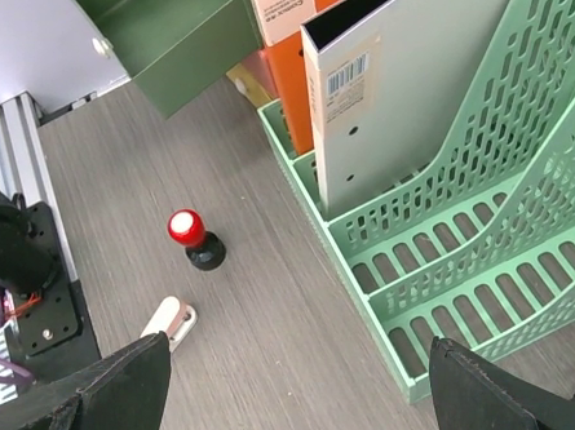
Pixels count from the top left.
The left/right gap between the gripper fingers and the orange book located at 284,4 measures 1.3 cm to the left.
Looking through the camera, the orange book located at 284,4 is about 33.8 cm away.
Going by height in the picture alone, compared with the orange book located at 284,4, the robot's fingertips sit lower.
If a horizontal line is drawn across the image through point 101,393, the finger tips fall above it.
